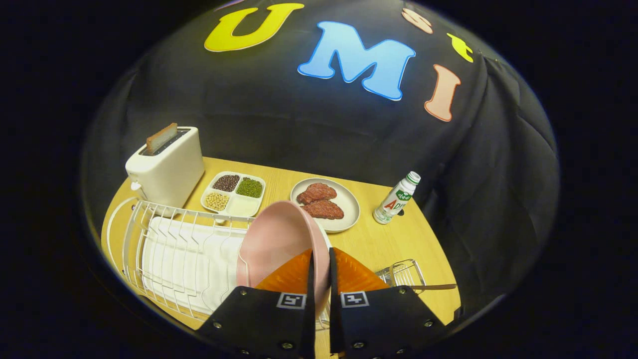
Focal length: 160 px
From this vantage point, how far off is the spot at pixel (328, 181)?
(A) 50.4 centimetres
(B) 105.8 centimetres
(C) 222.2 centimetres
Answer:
(A)
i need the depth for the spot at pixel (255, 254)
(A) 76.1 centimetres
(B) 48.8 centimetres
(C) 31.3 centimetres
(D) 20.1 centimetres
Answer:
(D)
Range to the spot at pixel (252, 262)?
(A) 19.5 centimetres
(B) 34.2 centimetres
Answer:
(A)
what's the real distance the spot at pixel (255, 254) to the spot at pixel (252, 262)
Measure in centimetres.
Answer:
1.4 centimetres
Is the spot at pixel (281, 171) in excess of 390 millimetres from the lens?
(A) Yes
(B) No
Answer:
(A)
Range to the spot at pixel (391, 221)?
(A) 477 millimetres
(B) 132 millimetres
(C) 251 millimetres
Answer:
(A)
